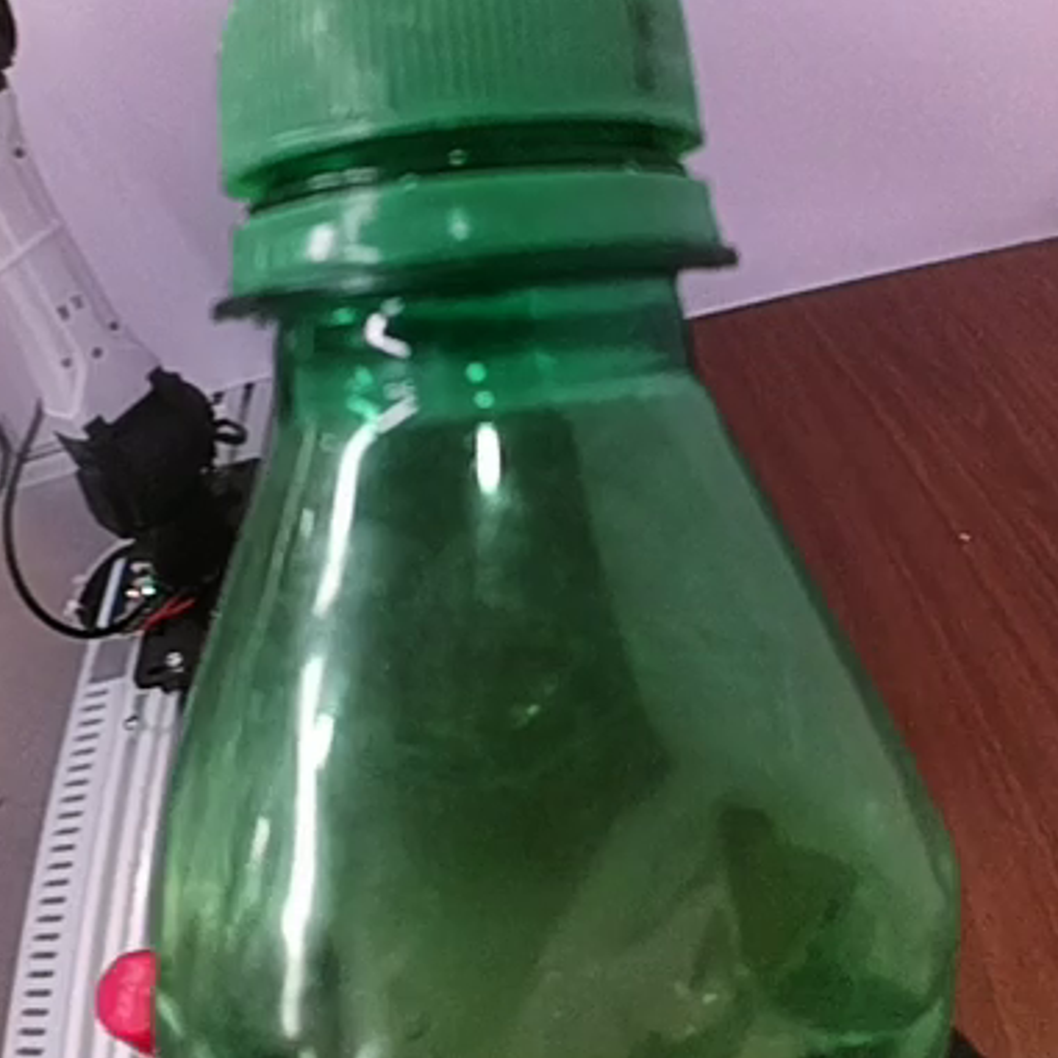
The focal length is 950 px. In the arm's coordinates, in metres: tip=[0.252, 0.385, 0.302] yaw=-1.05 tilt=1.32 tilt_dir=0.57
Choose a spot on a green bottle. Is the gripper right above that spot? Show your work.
Green bottle: pixel (540, 753)
Going straight down, the gripper lands at: (567, 973)
Error right in the picture ≈ 0.009 m (measured in the arm's xy plane; from this camera angle, the point appears left of the landing spot)
Error up in the picture ≈ -0.007 m (measured in the arm's xy plane; from this camera angle, the point appears above the landing spot)
Picture right, in the arm's axes = (cos(yaw), sin(yaw)) = (cos(-1.05), sin(-1.05)) = (0.498, -0.867)
Picture up, in the arm's axes = (-sin(yaw), cos(yaw)) = (0.867, 0.498)
Move = error right × picture right + error up × picture up = 0.009 × (0.498, -0.867) + (-0.007) × (0.867, 0.498) = (-0.002, -0.011) m
New position = tip + move = (0.252, 0.385) + (-0.002, -0.011) = (0.250, 0.374) m
Distance to move = √((-0.002)² + (-0.011)²) = 0.011 m
Lined up (within 0.02 m)? 0.011 < 0.02, so yes
